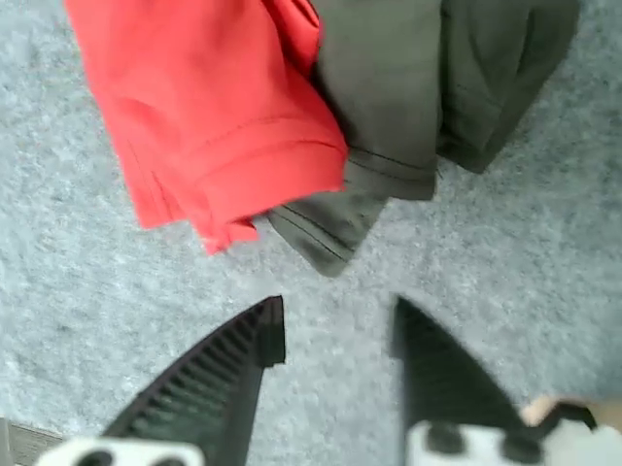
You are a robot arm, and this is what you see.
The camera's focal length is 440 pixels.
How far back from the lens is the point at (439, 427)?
about 7.9 cm
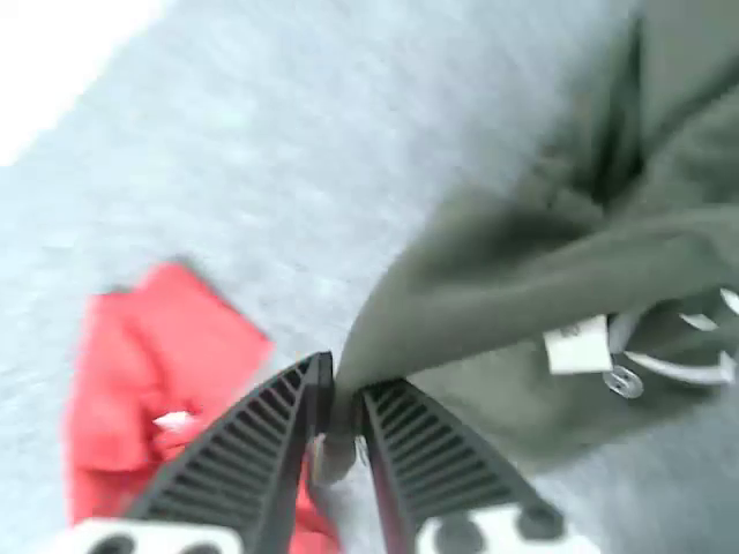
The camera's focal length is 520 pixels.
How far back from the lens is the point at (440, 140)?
about 31.9 cm
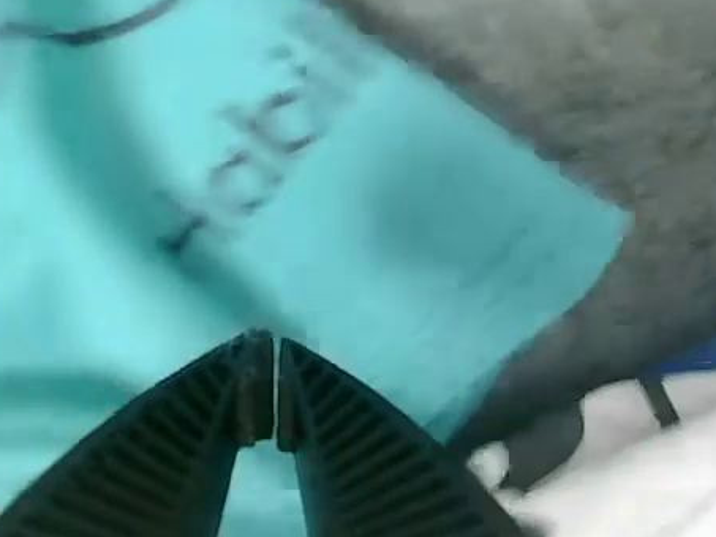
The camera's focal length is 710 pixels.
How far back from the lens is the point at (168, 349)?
about 17.0 cm
